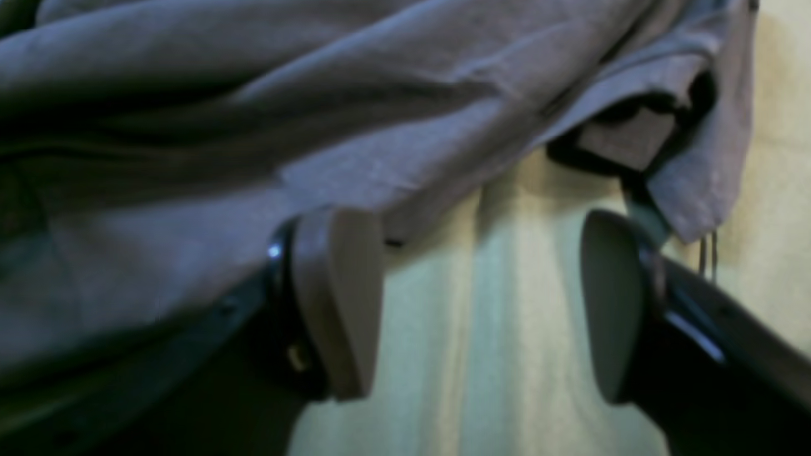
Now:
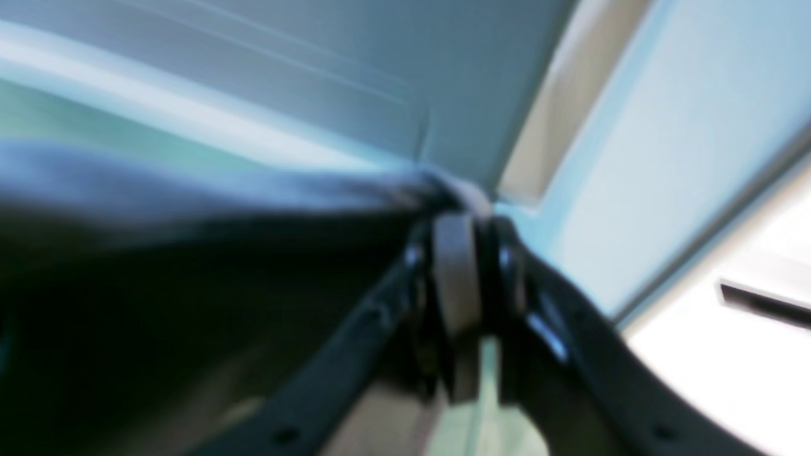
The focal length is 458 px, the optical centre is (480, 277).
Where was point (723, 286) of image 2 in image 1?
out of view
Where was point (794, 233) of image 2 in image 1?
out of view
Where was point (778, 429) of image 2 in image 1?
out of view
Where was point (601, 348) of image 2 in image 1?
on the gripper
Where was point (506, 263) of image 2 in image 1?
on the gripper
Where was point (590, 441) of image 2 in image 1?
on the gripper
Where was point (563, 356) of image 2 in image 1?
on the gripper
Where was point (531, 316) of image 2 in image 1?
on the gripper
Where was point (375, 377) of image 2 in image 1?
on the gripper
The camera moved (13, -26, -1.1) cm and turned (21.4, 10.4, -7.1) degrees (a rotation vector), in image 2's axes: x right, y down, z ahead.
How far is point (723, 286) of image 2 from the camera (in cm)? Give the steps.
Same point in image 1: out of view, so can't triangulate
Estimated depth: about 66.3 cm
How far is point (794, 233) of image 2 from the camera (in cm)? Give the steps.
Same point in image 1: out of view, so can't triangulate
Estimated depth: about 81.4 cm
